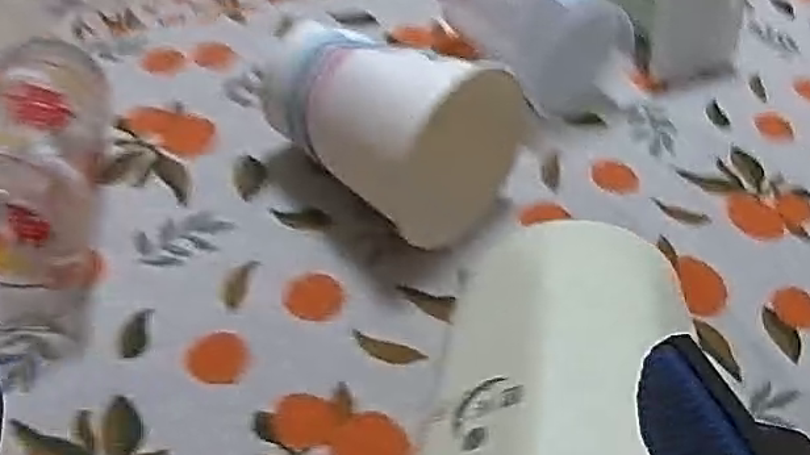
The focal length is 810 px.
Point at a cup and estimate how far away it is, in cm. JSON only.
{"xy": [422, 134], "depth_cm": 26.0}
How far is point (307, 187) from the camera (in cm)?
32.5
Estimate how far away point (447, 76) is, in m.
0.266
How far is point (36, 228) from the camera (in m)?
0.302
